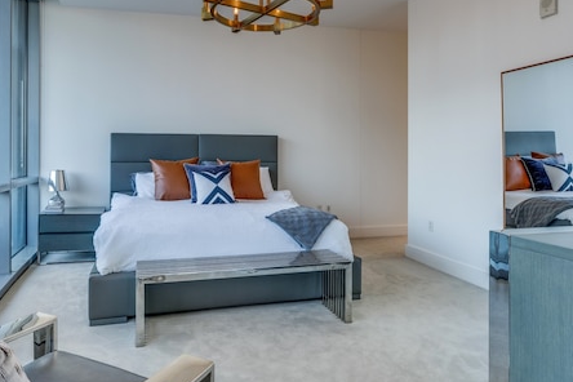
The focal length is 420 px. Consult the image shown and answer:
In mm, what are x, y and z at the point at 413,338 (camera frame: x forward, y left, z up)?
(2806, -781, -916)

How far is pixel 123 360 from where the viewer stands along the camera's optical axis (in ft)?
7.66

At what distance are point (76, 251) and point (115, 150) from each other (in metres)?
1.21

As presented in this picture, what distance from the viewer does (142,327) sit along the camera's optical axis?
2.52 metres

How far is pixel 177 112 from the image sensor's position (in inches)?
198

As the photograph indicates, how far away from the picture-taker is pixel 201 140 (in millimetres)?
5025

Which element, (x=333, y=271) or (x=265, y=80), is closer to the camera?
(x=333, y=271)

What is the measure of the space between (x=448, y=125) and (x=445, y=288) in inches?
60.2

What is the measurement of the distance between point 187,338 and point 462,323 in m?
1.88

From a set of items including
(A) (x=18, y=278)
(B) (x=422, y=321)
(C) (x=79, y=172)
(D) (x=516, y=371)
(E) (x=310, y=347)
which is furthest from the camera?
(C) (x=79, y=172)

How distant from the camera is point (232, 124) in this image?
17.3 ft

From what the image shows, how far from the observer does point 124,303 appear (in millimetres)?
2801

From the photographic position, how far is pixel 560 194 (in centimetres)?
314

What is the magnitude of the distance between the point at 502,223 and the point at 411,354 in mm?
1617

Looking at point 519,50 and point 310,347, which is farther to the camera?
point 519,50

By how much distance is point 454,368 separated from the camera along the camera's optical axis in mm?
2467

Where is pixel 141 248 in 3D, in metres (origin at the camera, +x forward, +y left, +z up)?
(2.88, 1.03, -0.40)

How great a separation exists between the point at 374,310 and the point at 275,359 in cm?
108

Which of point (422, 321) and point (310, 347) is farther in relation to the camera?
point (422, 321)

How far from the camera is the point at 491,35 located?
11.9 feet

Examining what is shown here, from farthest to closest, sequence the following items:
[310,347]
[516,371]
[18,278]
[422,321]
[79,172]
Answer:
[79,172]
[18,278]
[422,321]
[310,347]
[516,371]

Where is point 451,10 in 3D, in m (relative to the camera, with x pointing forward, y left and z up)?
(4.02, -1.55, 1.72)

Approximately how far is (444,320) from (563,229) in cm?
229
